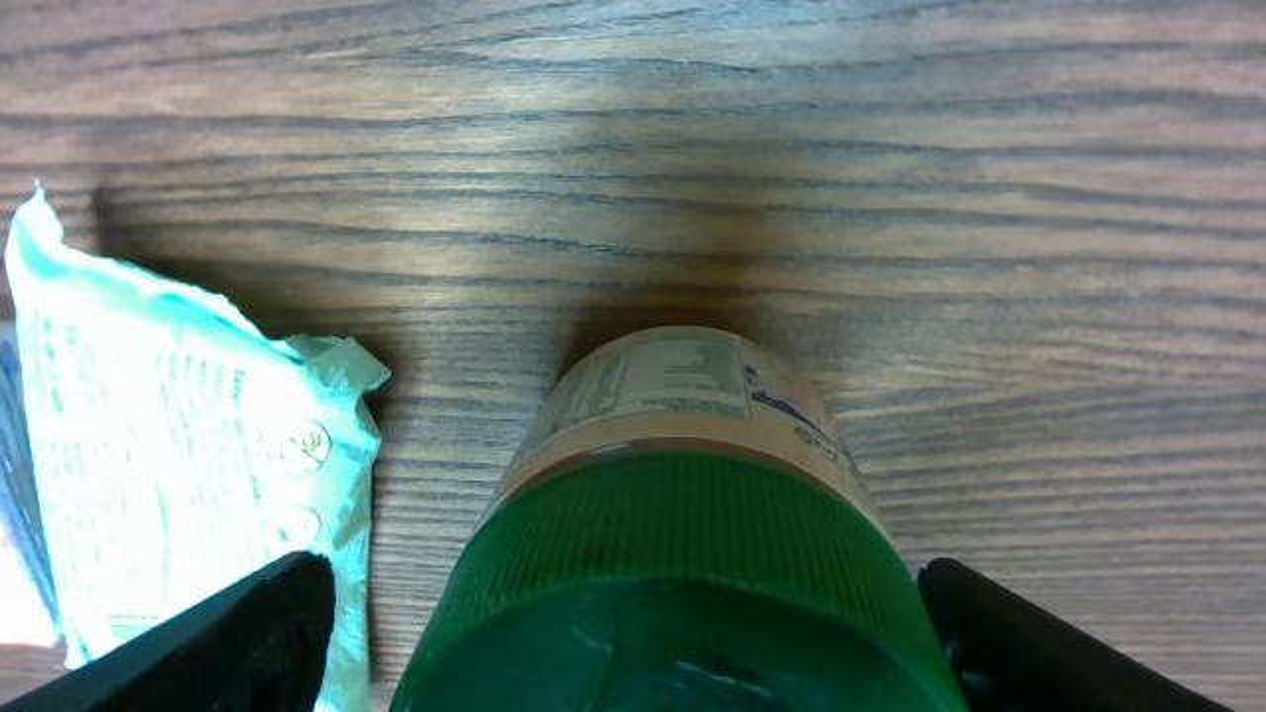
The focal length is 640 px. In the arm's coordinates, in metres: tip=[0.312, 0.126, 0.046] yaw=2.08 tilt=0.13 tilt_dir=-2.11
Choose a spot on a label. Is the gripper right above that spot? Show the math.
Label: at (679, 384)
Going straight down, the gripper lands at: (643, 433)
Error right in the image ≈ 0.007 m
Error up in the image ≈ 0.026 m
Image right, in the arm's axes = (cos(yaw), sin(yaw)) = (cos(2.08), sin(2.08)) = (-0.487, 0.873)
Image up, in the arm's axes = (-sin(yaw), cos(yaw)) = (-0.873, -0.487)
Move = error right · image right + error up · image up = 0.007 · (-0.487, 0.873) + 0.026 · (-0.873, -0.487) = (-0.026, -0.007) m
Goal = tip + move = (0.312, 0.126) + (-0.026, -0.007) = (0.286, 0.119) m
Length of the move = √((-0.026)² + (-0.007)²) = 0.027 m
Lined up (within 0.02 m)? 0.027 ≥ 0.02, so no
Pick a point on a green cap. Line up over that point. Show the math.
Green cap: at (679, 582)
Going straight down, the gripper lands at: (643, 433)
Error right in the image ≈ 0.006 m
Error up in the image ≈ 0.022 m (as if seen from straight overhead; perspective puts the point's pixel below the landing spot)
Image right, in the arm's axes = (cos(yaw), sin(yaw)) = (cos(2.08), sin(2.08)) = (-0.487, 0.873)
Image up, in the arm's axes = (-sin(yaw), cos(yaw)) = (-0.873, -0.487)
Move = error right · image right + error up · image up = 0.006 · (-0.487, 0.873) + 0.022 · (-0.873, -0.487) = (-0.022, -0.005) m
Goal = tip + move = (0.312, 0.126) + (-0.022, -0.005) = (0.290, 0.121) m
Length of the move = √((-0.022)² + (-0.005)²) = 0.023 m
Lined up to begin with (within 0.02 m)? 0.023 ≥ 0.02, so no
